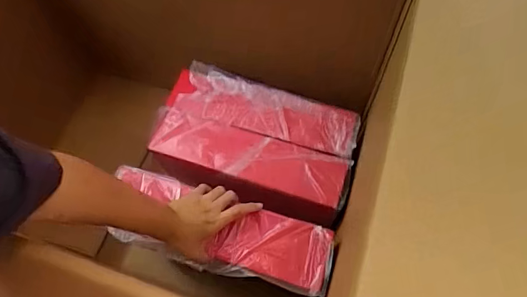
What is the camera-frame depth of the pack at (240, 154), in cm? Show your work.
Edges: (163, 112), (350, 174)
Actual span across the line of sight ≈ 36.2 cm
Span in the image = sqrt((350 - 163)^2 + (174 - 112)^2) = 197 px
Focal length ≈ 390 px
Depth = focal length * actual span / span in the image = 390 * 36.2 / 197 = 71.7 cm
